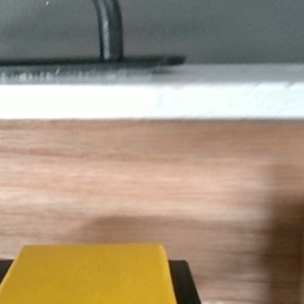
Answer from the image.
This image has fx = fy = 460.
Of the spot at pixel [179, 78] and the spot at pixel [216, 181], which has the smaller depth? The spot at pixel [179, 78]
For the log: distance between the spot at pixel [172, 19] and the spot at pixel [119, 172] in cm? 13.8 centimetres
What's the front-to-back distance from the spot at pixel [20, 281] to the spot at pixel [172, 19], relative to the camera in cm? 15.5 centimetres
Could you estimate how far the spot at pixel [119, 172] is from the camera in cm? 18.2 centimetres
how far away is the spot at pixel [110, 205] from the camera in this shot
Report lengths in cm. 18.6 centimetres
